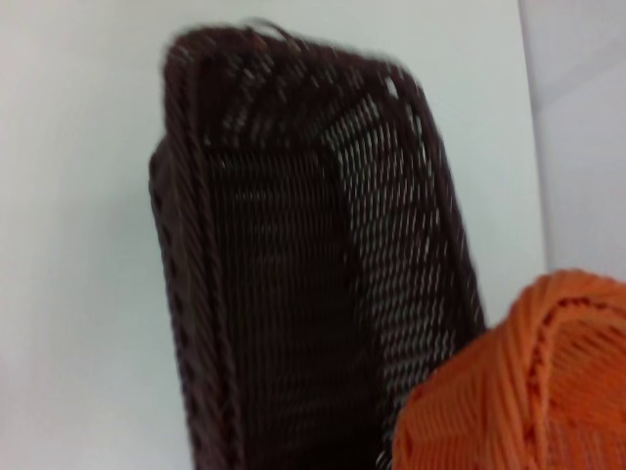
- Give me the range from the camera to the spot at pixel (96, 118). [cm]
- Along the camera's viewing axis, the spot at pixel (96, 118) is 38.0 cm out.
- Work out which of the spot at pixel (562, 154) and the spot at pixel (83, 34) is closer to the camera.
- Comparing the spot at pixel (562, 154) and the spot at pixel (83, 34), the smaller distance from the camera belongs to the spot at pixel (83, 34).
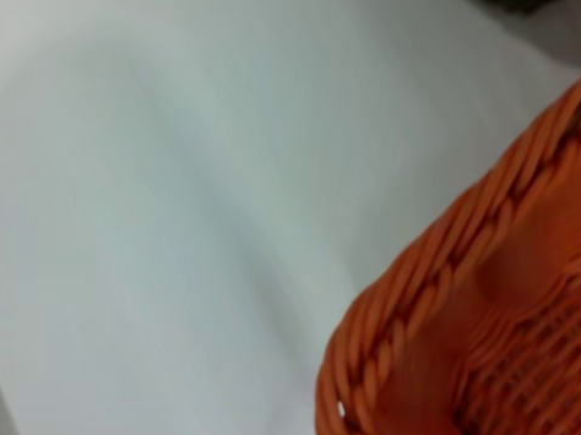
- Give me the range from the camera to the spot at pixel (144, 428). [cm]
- Along the camera's viewing axis, the spot at pixel (144, 428) is 26.2 cm out.
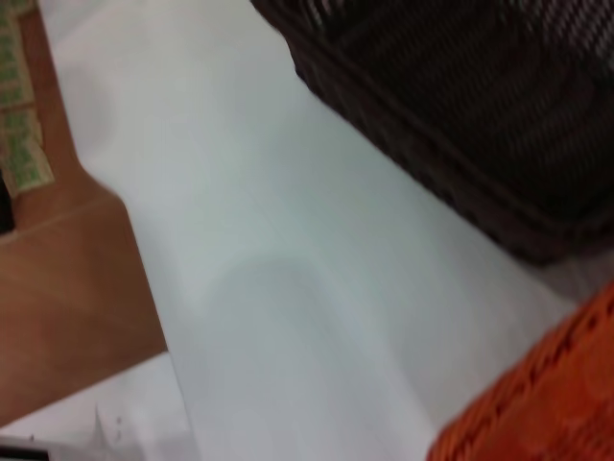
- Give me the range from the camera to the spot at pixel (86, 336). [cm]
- Along the camera's viewing axis, the spot at pixel (86, 336) is 38.7 cm out.
